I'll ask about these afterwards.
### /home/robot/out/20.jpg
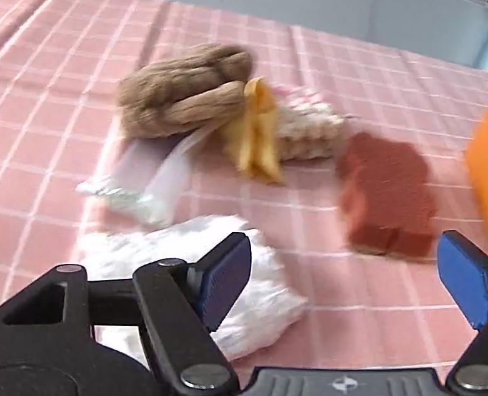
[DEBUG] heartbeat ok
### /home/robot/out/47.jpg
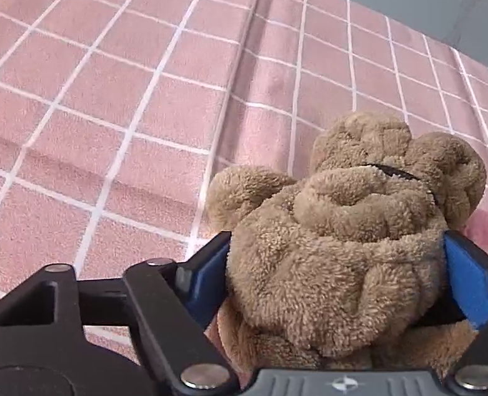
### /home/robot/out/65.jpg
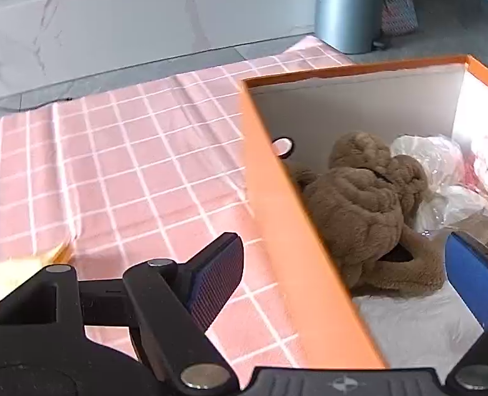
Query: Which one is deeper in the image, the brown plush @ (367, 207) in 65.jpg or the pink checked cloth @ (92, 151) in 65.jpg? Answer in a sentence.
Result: That's the pink checked cloth.
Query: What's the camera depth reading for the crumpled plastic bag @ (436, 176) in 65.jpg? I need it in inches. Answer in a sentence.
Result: It's roughly 12.9 in from the lens.
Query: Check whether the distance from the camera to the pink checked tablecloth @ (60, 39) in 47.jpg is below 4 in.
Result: no
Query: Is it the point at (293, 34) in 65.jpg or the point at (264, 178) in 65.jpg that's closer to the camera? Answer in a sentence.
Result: I'd say the point at (264, 178) in 65.jpg.
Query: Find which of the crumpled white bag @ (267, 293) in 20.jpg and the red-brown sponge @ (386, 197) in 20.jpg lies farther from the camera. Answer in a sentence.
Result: The red-brown sponge is the more distant one.
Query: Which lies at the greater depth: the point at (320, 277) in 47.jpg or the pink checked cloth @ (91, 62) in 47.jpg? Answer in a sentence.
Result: I'd go with the pink checked cloth @ (91, 62) in 47.jpg.
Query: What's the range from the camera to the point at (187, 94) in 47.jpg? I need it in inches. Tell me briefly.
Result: Around 9.1 in.
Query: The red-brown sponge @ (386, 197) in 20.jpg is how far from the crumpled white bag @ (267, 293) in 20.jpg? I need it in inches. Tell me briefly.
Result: Around 4.9 in, point to point.
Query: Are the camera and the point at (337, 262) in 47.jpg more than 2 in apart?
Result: yes
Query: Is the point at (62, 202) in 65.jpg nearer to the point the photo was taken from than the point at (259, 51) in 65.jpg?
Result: yes
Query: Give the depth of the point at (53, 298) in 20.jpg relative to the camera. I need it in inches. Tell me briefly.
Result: Somewhere near 3.6 in.
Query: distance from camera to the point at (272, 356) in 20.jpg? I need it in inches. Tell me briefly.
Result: Close to 10.2 in.
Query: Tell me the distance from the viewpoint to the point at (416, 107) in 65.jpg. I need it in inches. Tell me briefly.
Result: Looks like 15.2 in.
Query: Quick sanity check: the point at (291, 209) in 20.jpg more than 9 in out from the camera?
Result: yes
